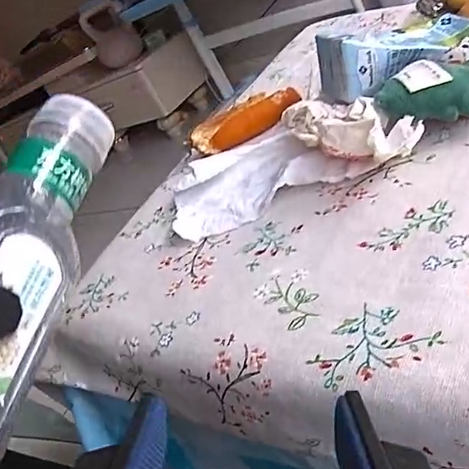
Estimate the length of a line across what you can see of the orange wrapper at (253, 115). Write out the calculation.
Real span ≈ 10.0 cm
Endpoints: (191, 146), (300, 93)
Span in pixels = √((300 - 191)² + (146 - 93)²) = 121 px
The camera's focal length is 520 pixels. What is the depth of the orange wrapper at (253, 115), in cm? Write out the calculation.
Distance from the camera = focal length · real span / span in pixels = 520 · 10.0 / 121 = 43.0 cm
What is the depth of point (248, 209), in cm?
33.6
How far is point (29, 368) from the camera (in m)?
0.189
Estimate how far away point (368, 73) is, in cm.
31.2
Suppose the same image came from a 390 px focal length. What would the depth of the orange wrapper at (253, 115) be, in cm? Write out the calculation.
Distance from the camera = focal length · real span / span in pixels = 390 · 10.0 / 121 = 32.2 cm
